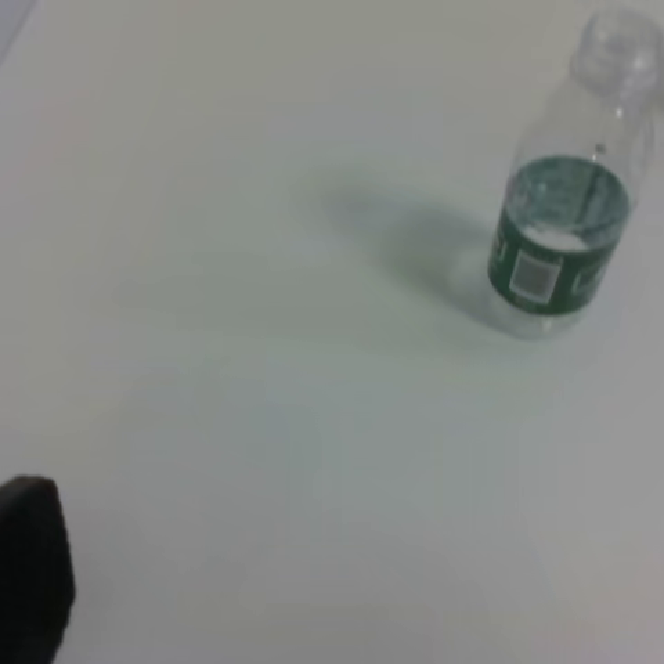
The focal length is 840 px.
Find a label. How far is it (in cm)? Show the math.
Location: (570, 199)
Edge pixels: (501, 220), (613, 252)
Size in the image = sqrt((613 - 501)^2 + (252 - 220)^2) = 116 px
Physical size ≈ 5.3 cm
Depth = focal length * physical size / size in the image = 840 * 5.3 / 116 = 38.4 cm
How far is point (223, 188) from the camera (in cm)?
50.4
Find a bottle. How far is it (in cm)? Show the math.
Location: (583, 159)
Edge pixels: (518, 155), (636, 193)
Size in the image = sqrt((636 - 518)^2 + (193 - 155)^2) = 124 px
Physical size ≈ 5.4 cm
Depth = focal length * physical size / size in the image = 840 * 5.4 / 124 = 36.6 cm
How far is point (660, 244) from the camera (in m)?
0.479
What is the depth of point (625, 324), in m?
0.441
